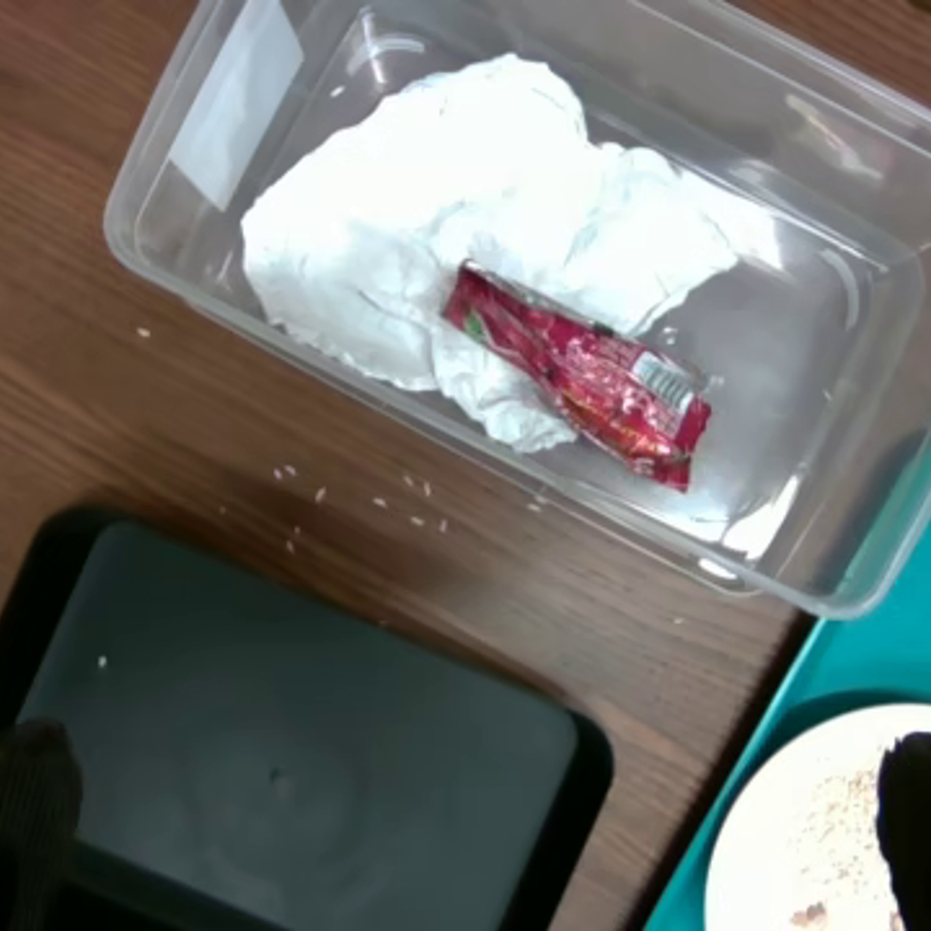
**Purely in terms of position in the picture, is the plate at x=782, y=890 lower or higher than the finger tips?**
lower

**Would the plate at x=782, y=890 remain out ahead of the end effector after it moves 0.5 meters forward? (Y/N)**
N

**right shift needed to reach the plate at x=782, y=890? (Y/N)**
Y

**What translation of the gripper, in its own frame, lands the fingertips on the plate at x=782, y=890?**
right by 0.139 meters; down by 0.279 meters; forward by 0.195 meters

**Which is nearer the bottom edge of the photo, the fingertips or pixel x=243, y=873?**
pixel x=243, y=873

